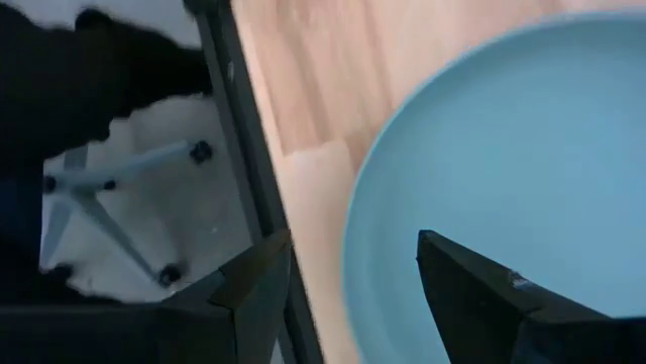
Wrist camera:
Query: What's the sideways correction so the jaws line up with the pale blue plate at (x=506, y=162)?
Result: Right by 0.065 meters
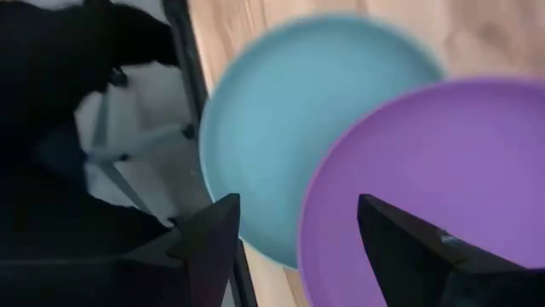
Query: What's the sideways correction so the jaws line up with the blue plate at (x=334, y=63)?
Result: Right by 0.034 meters
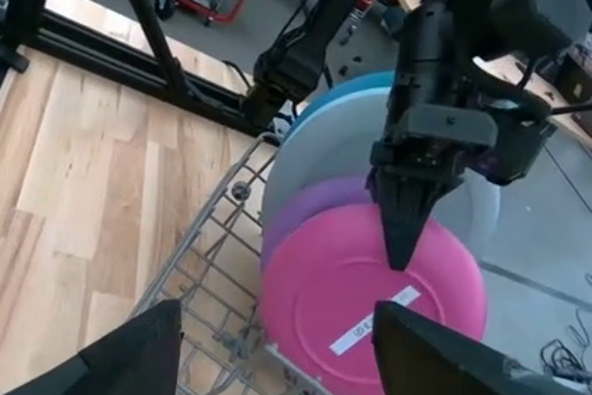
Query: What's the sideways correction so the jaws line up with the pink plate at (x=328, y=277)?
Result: Right by 0.064 meters
